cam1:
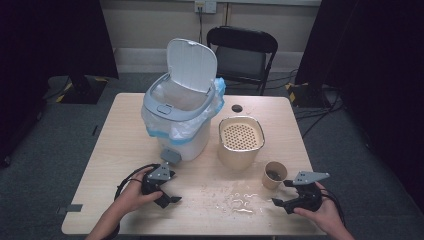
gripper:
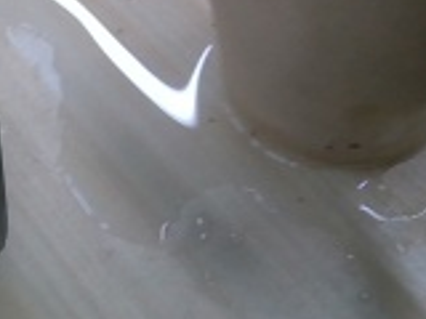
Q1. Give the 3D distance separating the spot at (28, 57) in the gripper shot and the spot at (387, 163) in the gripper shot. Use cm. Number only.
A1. 9

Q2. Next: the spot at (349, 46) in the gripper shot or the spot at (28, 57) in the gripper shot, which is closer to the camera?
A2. spot at (349, 46) in the gripper shot

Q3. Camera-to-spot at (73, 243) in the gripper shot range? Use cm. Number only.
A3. 13

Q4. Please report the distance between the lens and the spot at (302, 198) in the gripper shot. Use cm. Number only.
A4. 13

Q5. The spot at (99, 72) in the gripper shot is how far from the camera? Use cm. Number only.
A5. 14

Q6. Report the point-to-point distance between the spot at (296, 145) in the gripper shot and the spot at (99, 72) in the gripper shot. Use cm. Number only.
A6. 5

